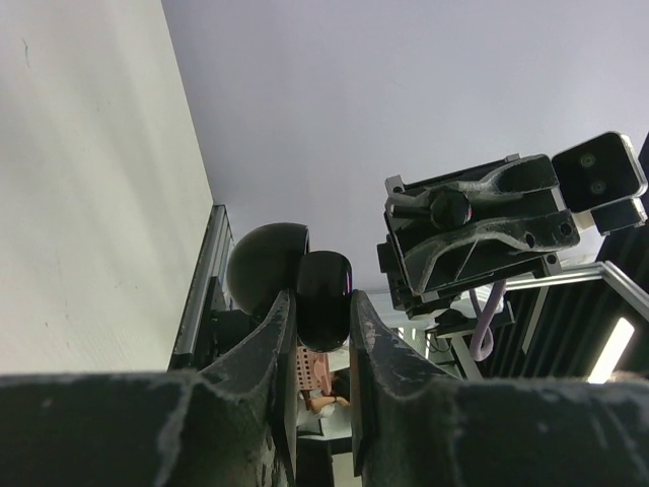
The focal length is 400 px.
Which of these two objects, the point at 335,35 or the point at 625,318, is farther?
the point at 625,318

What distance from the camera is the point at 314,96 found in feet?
2.302

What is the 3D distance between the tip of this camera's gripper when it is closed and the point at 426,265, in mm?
66

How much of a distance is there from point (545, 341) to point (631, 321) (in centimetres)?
96.1

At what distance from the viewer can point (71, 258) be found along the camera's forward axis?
0.269 m

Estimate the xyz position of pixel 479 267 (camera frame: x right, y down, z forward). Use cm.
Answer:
(8.5, 1.4, 22.5)

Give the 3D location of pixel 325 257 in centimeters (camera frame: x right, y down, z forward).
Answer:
(-0.2, 0.5, 13.3)

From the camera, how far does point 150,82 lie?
1.519 feet

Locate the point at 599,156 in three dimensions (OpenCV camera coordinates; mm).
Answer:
(166, -53, 241)

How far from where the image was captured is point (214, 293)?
582 millimetres

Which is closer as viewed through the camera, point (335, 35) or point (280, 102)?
point (335, 35)

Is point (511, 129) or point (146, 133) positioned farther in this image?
point (511, 129)

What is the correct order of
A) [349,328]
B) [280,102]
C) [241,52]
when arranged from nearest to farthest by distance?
[349,328] → [241,52] → [280,102]

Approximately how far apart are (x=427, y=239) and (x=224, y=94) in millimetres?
605

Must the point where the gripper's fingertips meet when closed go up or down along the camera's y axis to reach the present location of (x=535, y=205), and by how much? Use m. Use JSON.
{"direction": "up", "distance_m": 0.041}

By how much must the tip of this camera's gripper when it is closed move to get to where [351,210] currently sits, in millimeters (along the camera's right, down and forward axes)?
(46, -87, 690)

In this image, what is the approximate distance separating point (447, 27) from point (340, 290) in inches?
26.63

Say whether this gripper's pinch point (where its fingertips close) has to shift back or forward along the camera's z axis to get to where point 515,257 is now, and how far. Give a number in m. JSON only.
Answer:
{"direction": "forward", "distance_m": 0.080}

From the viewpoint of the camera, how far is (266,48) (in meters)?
0.650

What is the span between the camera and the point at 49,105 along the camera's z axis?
264 mm

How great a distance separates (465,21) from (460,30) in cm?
1.5

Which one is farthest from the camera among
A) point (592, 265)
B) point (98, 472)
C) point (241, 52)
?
point (592, 265)

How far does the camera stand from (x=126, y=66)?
1.303 feet

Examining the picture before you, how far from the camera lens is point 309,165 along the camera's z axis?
772mm

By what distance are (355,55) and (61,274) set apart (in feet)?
1.896

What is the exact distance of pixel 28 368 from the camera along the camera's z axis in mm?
218

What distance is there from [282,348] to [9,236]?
0.684 feet
